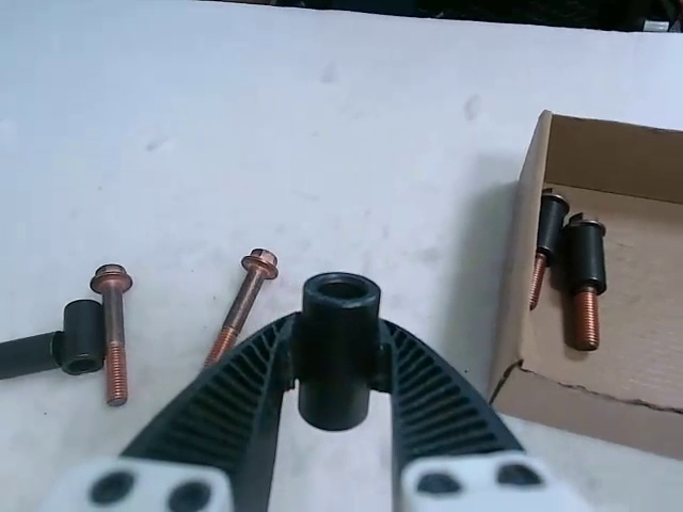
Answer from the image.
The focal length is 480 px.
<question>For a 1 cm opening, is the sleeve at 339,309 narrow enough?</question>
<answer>no</answer>
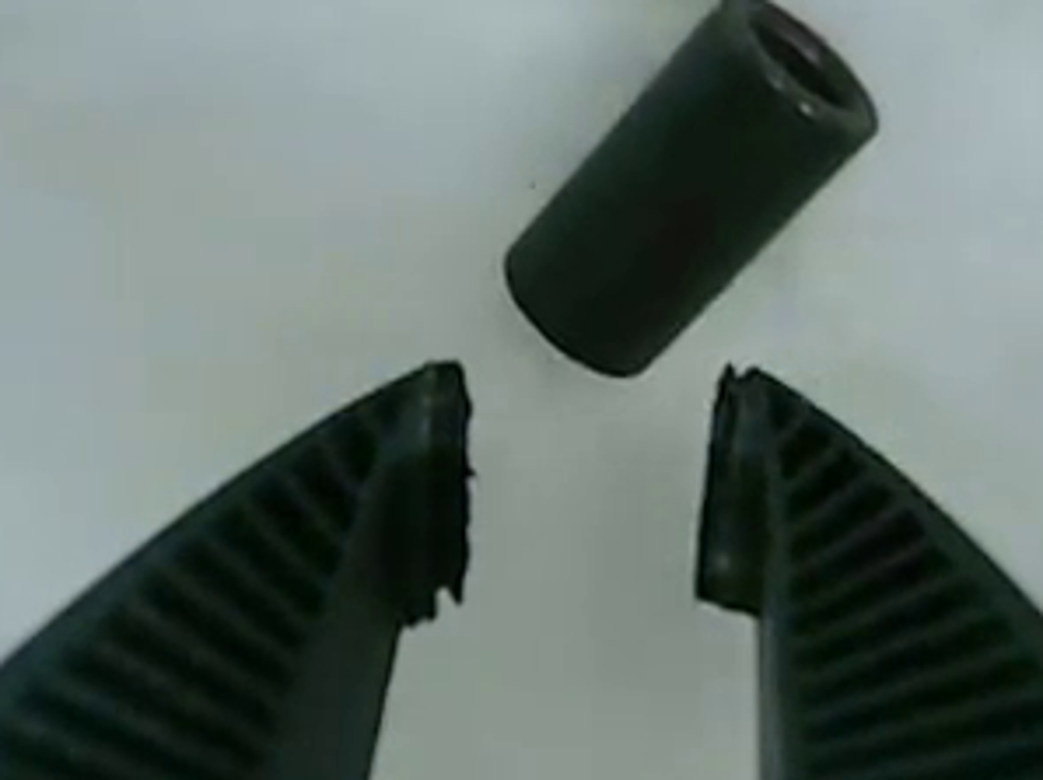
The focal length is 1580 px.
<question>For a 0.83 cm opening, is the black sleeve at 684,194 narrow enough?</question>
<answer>no</answer>
